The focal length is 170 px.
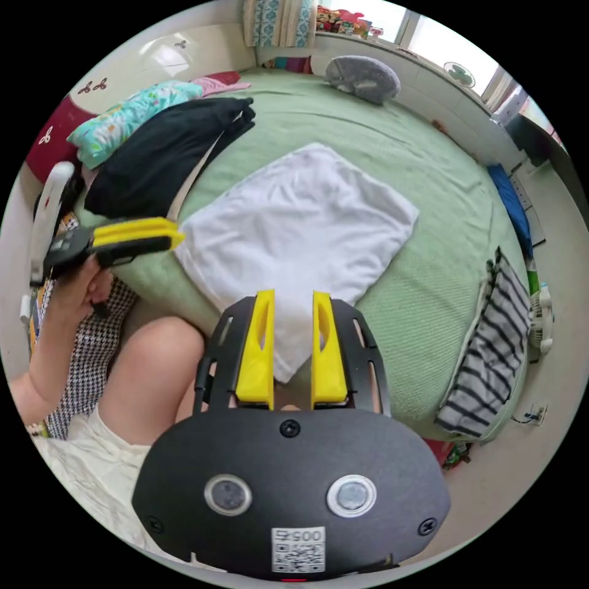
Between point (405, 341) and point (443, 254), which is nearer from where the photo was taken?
point (405, 341)

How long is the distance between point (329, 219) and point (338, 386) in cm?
24.3

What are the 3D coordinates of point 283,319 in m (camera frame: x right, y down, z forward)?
(-0.014, 0.029, 0.212)

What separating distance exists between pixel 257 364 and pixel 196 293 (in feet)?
0.67

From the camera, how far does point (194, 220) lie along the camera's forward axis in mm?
236

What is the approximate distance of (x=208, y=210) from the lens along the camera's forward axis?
0.24 metres

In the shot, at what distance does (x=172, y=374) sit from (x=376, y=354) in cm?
22.9

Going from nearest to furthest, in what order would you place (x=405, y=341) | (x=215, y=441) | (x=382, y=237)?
(x=215, y=441) → (x=405, y=341) → (x=382, y=237)

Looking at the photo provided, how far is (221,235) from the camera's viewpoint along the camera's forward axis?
9.23 inches

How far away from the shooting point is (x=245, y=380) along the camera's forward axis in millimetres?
64

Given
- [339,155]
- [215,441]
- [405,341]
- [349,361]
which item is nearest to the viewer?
[215,441]

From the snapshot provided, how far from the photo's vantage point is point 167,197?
212mm

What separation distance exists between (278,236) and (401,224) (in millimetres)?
202

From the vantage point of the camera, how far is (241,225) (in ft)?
0.79

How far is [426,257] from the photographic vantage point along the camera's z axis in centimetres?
23.3

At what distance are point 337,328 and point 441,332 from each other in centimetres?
25.6

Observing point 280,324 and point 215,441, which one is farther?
point 280,324

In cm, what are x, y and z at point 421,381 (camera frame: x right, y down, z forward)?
(19.4, 13.0, 19.9)

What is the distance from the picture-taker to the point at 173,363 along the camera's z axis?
0.582ft

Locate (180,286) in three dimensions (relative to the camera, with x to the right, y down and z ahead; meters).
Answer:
(-0.176, -0.015, 0.229)

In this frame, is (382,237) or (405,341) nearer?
(405,341)

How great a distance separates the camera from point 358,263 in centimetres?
23.3

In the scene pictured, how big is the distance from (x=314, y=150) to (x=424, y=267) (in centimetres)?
31.6
